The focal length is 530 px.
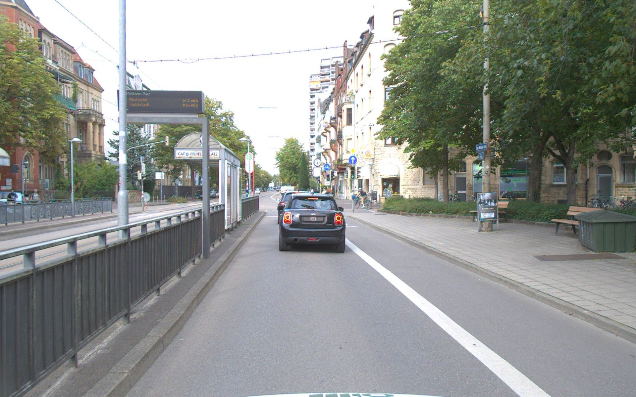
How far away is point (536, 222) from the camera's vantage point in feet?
64.6

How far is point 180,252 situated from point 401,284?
3.63 meters

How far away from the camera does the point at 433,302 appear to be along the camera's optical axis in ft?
25.1

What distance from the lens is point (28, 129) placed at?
41374 millimetres

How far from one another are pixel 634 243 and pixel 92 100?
66.5 meters

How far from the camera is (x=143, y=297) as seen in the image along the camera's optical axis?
6.08m

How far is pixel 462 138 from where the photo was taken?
104 ft

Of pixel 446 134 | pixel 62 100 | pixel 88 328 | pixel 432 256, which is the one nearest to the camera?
pixel 88 328

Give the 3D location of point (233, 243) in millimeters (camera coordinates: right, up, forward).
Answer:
(-2294, -1183, 13623)

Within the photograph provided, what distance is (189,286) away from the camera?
7.63 metres

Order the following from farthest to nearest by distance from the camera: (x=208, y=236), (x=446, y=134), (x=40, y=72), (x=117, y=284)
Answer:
(x=40, y=72), (x=446, y=134), (x=208, y=236), (x=117, y=284)

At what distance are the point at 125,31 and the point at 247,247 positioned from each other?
872cm

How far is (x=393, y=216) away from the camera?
91.8 ft

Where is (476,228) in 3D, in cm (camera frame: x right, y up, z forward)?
(544, -113, 1897)

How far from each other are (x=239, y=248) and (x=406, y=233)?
719 centimetres

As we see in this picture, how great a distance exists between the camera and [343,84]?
74198mm

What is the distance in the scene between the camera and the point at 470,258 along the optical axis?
11810 millimetres

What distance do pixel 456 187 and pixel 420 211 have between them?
1967 centimetres

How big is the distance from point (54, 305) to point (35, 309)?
313 mm

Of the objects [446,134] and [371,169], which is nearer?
[446,134]

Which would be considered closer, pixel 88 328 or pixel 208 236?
pixel 88 328

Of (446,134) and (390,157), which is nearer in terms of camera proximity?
(446,134)

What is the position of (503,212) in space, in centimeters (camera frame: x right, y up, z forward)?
(721, -66, 2134)
